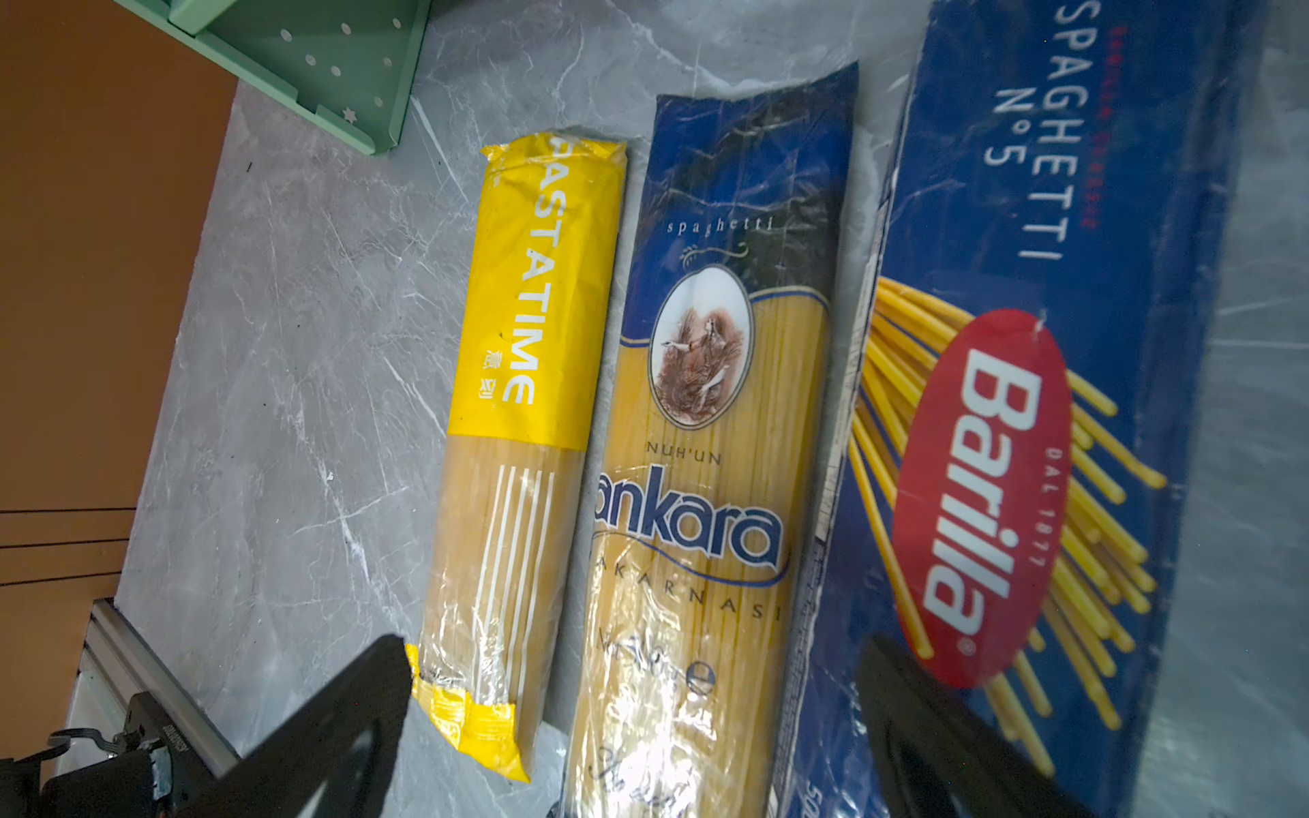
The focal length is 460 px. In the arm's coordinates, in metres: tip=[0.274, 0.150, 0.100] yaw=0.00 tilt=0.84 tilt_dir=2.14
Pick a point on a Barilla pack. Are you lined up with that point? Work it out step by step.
Barilla pack: at (992, 552)
Going straight down, the gripper lands at: (735, 601)
Gap right in the image ≈ 0.067 m
Gap up in the image ≈ 0.018 m
Image right, in the arm's axes = (cos(yaw), sin(yaw)) = (cos(0.00), sin(0.00)) = (1.000, 0.000)
Image up, in the arm's axes = (-sin(yaw), cos(yaw)) = (0.000, 1.000)
Move = gap right * image right + gap up * image up = 0.067 * (1.000, 0.000) + 0.018 * (0.000, 1.000) = (0.067, 0.018) m
Goal = tip + move = (0.274, 0.150) + (0.067, 0.018) = (0.341, 0.168) m
Length of the move = sqrt(0.067^2 + 0.018^2) = 0.069 m
Lined up (within 0.02 m)? 0.069 >= 0.02, so no
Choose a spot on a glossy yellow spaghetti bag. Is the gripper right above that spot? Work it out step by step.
Glossy yellow spaghetti bag: at (552, 191)
Going straight down, the gripper lands at: (735, 601)
Gap right in the image ≈ -0.081 m
Gap up in the image ≈ 0.165 m
Image right, in the arm's axes = (cos(yaw), sin(yaw)) = (cos(0.00), sin(0.00)) = (1.000, 0.000)
Image up, in the arm's axes = (-sin(yaw), cos(yaw)) = (0.000, 1.000)
Move = gap right * image right + gap up * image up = -0.081 * (1.000, 0.000) + 0.165 * (0.000, 1.000) = (-0.081, 0.165) m
Goal = tip + move = (0.274, 0.150) + (-0.081, 0.165) = (0.193, 0.315) m
Length of the move = sqrt((-0.081)^2 + 0.165^2) = 0.184 m
Lined up (within 0.02 m)? 0.184 >= 0.02, so no
